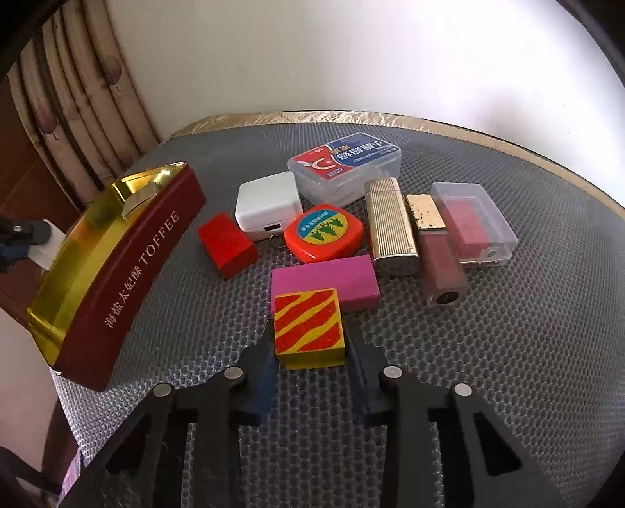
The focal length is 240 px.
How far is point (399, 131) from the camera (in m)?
0.290
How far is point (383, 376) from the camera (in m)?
0.075
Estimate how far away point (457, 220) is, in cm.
15.3
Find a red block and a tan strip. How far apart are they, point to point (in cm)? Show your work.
Red block: pixel (231, 249), depth ≈ 17.6 cm
Tan strip: pixel (218, 122), depth ≈ 45.5 cm
Difference across the image ≈ 37.1 cm
Depth difference = 45.5 − 17.6 = 27.9 cm
Straight-line distance = √(difference across the image² + depth difference²) = √(37.1² + 27.9²) = 46.4 cm
